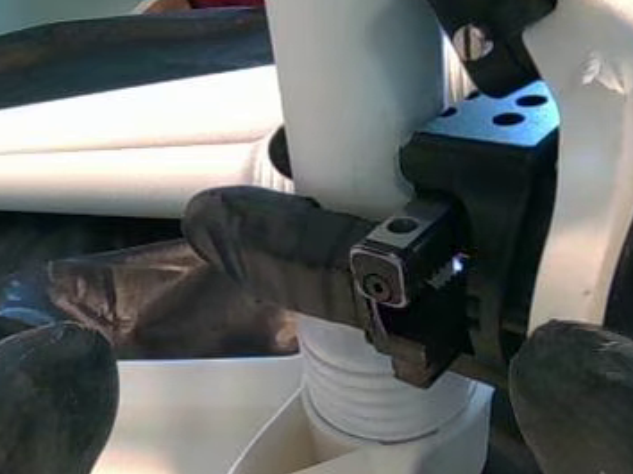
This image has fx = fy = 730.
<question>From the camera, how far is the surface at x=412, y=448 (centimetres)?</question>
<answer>From the viewpoint of this photo, the surface at x=412, y=448 is 17.9 cm away.</answer>
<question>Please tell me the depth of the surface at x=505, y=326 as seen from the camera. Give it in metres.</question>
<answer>The camera is separated from the surface at x=505, y=326 by 0.137 m.</answer>
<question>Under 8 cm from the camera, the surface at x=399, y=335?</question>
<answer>No</answer>
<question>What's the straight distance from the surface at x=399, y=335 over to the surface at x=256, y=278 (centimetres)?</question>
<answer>The distance separating the surface at x=399, y=335 and the surface at x=256, y=278 is roughly 4.2 cm.</answer>
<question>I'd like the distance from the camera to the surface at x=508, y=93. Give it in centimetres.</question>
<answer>From where the picture was taken, the surface at x=508, y=93 is about 13.6 cm away.</answer>
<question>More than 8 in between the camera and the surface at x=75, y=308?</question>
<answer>Yes</answer>
